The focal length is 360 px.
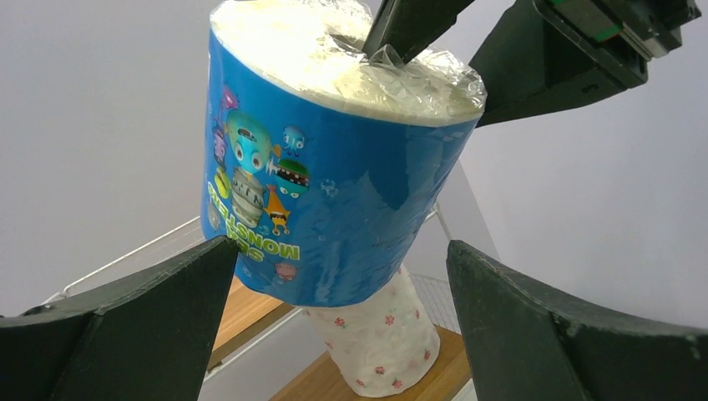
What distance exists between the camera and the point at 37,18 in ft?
1.373

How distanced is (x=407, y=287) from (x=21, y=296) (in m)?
0.430

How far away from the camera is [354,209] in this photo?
5.11 inches

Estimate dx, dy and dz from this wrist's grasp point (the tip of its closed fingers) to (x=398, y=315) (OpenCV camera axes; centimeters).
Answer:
(4.8, 8.5, 18.4)

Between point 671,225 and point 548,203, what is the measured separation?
0.163 meters

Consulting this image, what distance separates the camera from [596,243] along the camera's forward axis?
0.568 meters

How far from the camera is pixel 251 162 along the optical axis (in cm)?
12.5

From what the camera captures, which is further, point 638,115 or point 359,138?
point 638,115

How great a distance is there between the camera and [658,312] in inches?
21.44

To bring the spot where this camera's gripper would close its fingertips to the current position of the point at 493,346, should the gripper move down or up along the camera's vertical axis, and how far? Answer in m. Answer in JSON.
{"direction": "down", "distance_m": 0.023}

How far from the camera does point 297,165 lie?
119 mm

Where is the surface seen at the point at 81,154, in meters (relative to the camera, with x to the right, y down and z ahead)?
(-0.335, -0.063, 0.442)

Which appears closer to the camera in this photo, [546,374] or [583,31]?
[546,374]

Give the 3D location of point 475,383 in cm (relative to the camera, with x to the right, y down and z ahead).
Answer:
(4.0, 5.7, 11.5)

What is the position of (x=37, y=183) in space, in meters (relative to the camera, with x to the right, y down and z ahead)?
(-0.370, -0.026, 0.420)

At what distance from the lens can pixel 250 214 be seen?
0.137 m

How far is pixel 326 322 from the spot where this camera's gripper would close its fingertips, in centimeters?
20.4

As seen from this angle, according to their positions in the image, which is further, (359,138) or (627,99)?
(627,99)

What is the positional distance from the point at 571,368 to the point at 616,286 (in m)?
0.651

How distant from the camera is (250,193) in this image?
13.1 cm

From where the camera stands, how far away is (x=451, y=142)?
0.126m

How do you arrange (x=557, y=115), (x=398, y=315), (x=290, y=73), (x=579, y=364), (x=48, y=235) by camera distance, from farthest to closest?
(x=557, y=115) > (x=48, y=235) > (x=398, y=315) > (x=290, y=73) > (x=579, y=364)

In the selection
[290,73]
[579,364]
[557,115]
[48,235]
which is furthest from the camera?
[557,115]

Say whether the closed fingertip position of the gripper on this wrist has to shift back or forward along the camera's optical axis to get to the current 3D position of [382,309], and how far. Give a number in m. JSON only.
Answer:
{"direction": "forward", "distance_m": 0.177}

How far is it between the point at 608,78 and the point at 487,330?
97 mm

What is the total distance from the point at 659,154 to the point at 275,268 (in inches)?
20.07

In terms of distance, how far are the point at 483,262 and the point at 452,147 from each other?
0.138 feet
